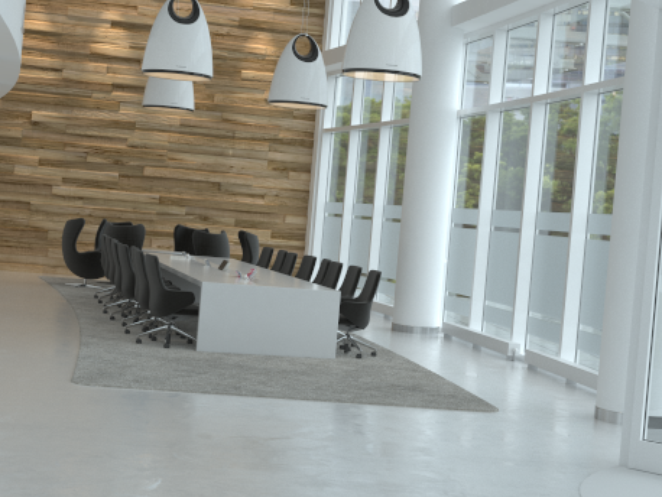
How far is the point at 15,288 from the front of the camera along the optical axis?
782 inches

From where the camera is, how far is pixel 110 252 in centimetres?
1806

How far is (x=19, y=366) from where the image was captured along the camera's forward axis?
11.2 meters

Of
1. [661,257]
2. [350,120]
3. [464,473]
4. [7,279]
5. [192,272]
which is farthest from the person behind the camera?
[350,120]

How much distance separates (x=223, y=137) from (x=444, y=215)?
25.6 feet

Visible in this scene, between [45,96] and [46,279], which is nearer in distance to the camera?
[46,279]

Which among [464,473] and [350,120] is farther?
[350,120]

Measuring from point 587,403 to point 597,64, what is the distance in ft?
13.5

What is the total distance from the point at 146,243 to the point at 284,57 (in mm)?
7177

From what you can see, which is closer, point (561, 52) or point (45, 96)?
point (561, 52)

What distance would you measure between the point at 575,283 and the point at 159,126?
12132mm

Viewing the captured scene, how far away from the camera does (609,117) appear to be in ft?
45.2

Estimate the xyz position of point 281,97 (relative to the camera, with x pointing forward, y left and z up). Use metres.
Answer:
(18.25, 0.71, 2.16)

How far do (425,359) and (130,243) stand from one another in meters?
7.01

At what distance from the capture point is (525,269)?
15.7 m

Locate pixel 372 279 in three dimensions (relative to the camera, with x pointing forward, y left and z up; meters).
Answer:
(14.32, -0.46, -0.35)

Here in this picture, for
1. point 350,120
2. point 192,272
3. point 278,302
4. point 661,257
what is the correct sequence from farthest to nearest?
point 350,120
point 192,272
point 278,302
point 661,257

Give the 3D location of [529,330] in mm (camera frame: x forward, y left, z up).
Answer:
(15643, -2412, -991)

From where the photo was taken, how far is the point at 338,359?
13.8 meters

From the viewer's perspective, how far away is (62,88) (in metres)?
23.9

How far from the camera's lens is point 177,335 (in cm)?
1470

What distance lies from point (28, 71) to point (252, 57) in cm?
425

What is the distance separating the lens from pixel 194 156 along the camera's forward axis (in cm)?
2455
